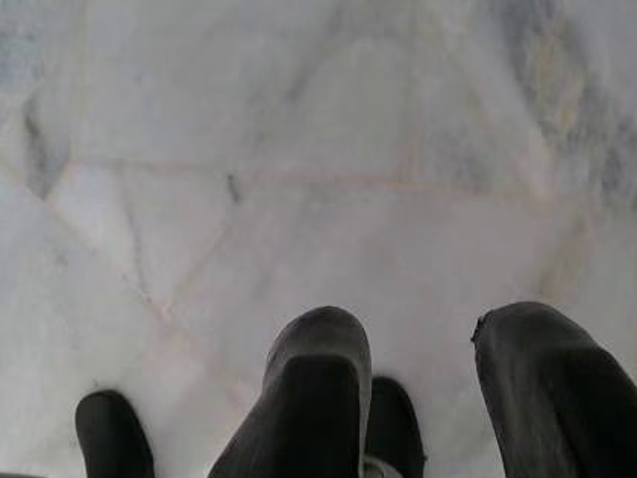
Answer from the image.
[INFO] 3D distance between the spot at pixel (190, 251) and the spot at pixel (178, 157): 11 cm
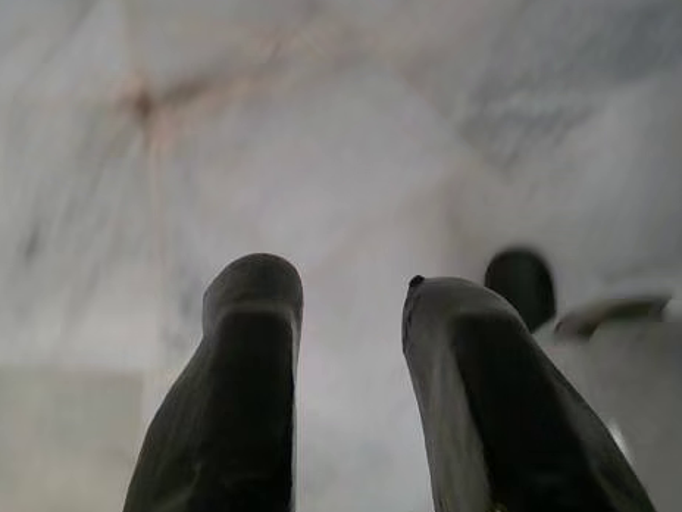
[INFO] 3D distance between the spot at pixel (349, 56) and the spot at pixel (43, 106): 37 cm
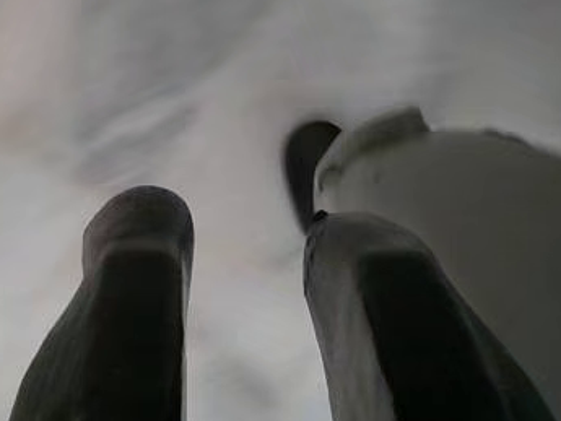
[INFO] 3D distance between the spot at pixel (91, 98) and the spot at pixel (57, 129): 5 cm
